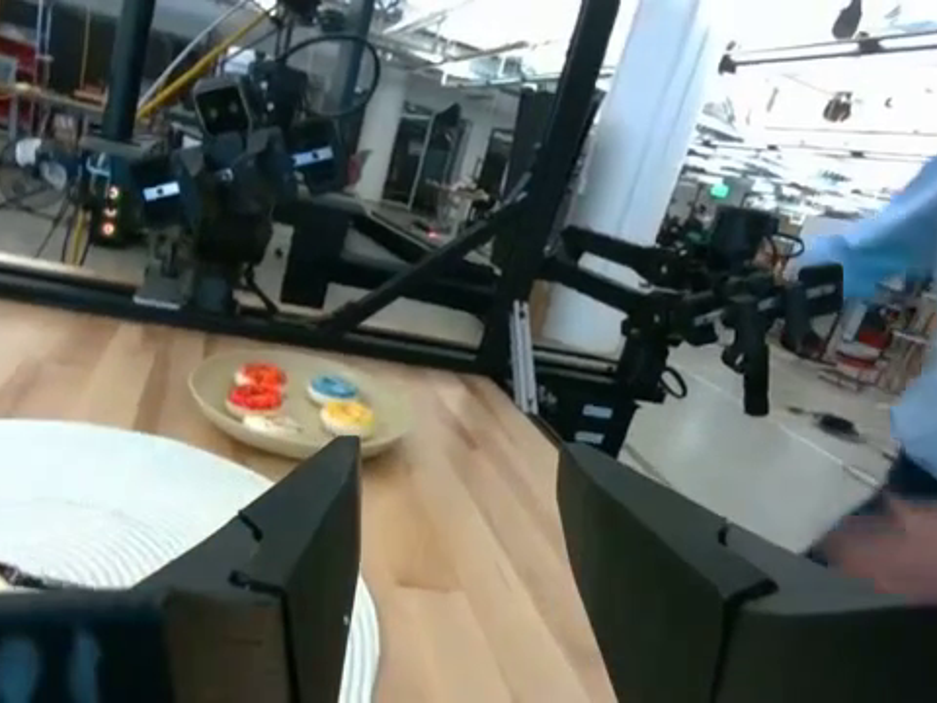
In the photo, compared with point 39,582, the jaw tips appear higher.
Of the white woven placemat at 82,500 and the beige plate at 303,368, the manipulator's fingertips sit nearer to the white woven placemat.
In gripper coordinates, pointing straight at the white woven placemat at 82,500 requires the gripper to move down.
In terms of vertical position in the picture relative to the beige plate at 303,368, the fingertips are further down.
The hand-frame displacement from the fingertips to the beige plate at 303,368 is 4.0 inches left, 5.2 inches down and 15.5 inches forward.
